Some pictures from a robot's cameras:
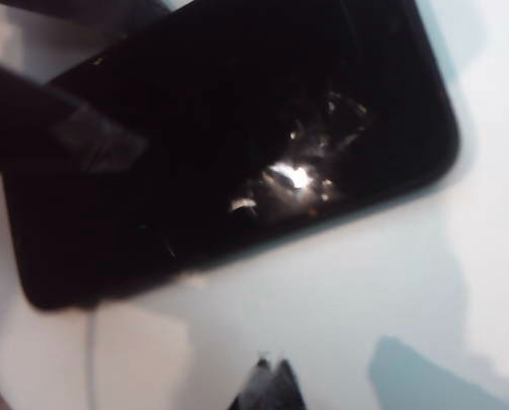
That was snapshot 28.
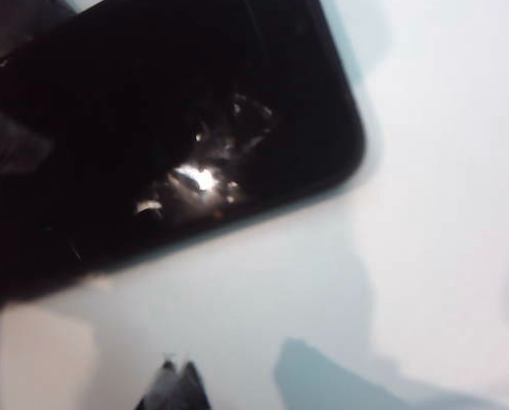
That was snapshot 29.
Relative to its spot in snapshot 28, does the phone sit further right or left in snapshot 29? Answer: left
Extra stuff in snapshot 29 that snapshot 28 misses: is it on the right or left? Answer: right
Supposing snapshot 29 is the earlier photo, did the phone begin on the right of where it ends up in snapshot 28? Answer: no
